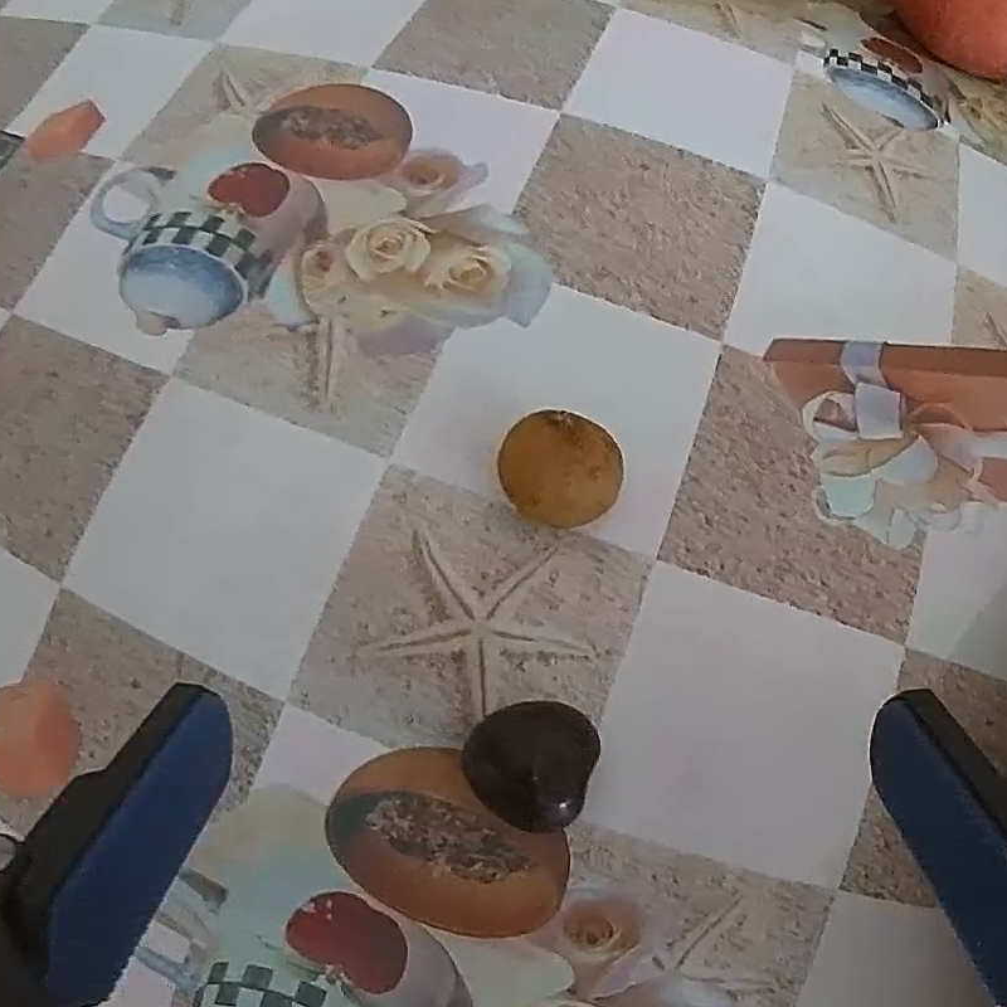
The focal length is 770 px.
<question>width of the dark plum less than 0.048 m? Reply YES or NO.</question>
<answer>YES</answer>
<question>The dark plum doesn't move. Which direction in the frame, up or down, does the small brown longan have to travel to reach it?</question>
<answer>down</answer>
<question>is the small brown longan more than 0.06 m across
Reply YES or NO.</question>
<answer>NO</answer>
